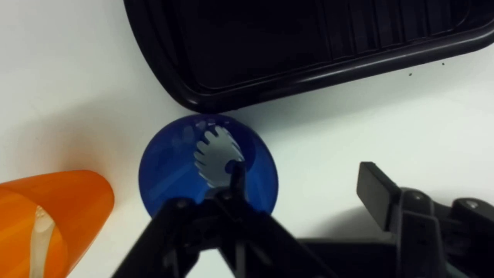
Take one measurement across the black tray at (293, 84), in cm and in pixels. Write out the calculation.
True size ≈ 20.6 cm
Edges: (143, 56), (454, 56)
Size in pixels = 454 − 143 = 311 px
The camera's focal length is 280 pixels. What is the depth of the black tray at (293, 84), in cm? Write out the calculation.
Depth = focal length × true size ÷ size in pixels = 280 × 20.6 ÷ 311 = 18.5 cm
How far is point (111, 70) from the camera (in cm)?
22.7
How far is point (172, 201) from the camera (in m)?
0.114
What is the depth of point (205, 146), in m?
0.215
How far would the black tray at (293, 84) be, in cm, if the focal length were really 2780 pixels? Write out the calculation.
Depth = focal length × true size ÷ size in pixels = 2780 × 20.6 ÷ 311 = 184.1 cm
